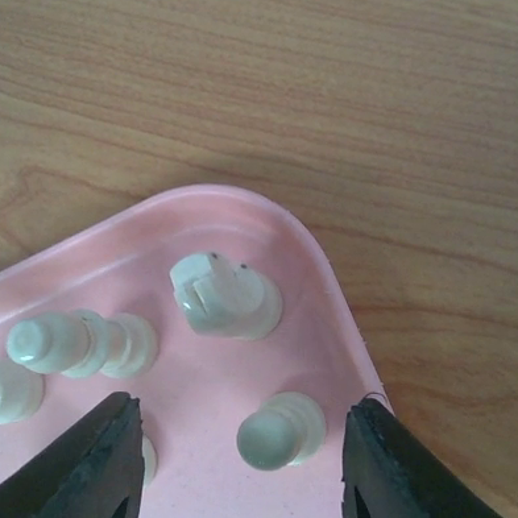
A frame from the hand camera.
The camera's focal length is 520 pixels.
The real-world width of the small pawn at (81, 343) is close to 0.6 in.
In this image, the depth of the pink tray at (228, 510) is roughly 4.8 in.
